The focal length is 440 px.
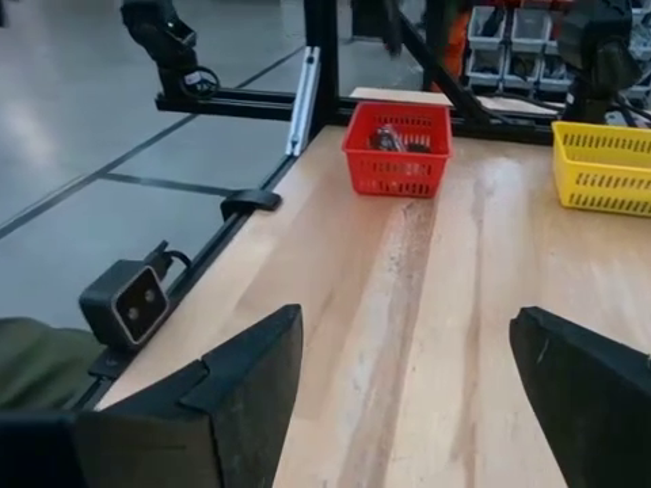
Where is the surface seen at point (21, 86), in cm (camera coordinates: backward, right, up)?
(-332.5, -215.1, 112.1)

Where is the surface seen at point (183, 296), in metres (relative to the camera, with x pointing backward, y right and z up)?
(-0.364, -0.113, -0.042)

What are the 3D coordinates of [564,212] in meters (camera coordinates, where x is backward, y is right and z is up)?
(-0.443, 0.250, 0.033)

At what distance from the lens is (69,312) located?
1445mm

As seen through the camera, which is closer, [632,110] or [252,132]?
[632,110]

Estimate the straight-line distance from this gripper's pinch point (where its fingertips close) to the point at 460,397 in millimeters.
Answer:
196

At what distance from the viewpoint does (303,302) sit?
354mm

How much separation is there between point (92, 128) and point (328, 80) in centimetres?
251.0

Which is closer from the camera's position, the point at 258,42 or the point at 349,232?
the point at 349,232

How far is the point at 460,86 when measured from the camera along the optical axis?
22.74 inches

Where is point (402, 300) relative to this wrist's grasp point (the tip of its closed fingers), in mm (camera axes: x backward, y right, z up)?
(-242, 42, -25)

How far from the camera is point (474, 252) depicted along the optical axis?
0.395 metres

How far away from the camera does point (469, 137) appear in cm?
60.3

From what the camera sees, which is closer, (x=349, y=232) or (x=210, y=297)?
(x=210, y=297)

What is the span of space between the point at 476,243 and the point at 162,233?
157.1cm

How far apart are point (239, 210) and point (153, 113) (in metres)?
2.692

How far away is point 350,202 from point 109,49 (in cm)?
439.7

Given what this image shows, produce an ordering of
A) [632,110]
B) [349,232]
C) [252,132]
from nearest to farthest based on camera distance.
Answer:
[349,232], [632,110], [252,132]

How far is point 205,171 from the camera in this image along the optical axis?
219.6 centimetres

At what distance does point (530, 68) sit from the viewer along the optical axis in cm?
188.2

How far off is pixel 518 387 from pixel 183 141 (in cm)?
247.7

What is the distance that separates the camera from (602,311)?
0.327 m

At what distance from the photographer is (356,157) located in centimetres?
45.3

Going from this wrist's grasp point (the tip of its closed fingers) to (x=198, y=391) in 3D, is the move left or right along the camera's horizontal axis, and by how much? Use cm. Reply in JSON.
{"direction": "left", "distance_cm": 3.8}

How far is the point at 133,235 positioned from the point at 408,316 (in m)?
1.659

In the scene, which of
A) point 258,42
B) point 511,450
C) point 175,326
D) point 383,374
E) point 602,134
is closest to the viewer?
point 511,450

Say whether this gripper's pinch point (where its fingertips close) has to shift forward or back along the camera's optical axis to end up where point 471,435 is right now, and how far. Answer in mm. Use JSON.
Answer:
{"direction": "forward", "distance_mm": 146}
